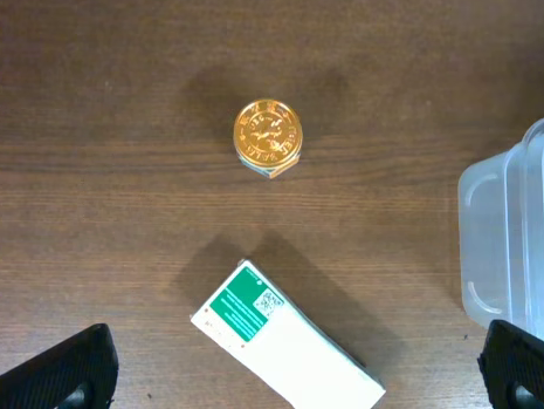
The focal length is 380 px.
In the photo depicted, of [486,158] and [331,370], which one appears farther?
[486,158]

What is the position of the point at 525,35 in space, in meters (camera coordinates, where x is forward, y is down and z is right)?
(0.266, -0.125, 0.189)

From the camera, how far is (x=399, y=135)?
266mm

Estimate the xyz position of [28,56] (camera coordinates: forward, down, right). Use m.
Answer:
(0.281, -0.104, -0.170)

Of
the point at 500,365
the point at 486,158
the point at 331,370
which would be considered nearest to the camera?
the point at 500,365

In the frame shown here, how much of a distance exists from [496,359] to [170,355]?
0.227 m

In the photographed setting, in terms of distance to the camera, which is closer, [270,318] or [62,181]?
[270,318]

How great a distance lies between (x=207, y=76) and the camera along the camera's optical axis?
0.900 ft

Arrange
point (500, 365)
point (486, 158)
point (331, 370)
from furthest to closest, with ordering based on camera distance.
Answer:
point (486, 158) > point (331, 370) > point (500, 365)

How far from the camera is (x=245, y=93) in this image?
27.2 centimetres

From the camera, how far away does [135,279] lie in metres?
0.268

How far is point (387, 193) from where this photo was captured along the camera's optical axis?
26.4cm

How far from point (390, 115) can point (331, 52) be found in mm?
62

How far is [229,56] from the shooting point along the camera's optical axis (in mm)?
274

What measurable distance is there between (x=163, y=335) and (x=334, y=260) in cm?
12.8

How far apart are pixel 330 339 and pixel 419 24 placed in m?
0.231

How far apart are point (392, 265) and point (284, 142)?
11.8 centimetres

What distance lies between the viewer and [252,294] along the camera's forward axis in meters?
0.234

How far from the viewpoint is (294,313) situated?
0.231 metres

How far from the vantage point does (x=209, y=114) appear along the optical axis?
0.894 feet

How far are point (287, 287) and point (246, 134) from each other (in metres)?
0.110

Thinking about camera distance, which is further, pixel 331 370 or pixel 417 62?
pixel 417 62

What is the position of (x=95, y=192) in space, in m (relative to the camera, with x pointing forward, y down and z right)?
(0.273, -0.008, -0.121)
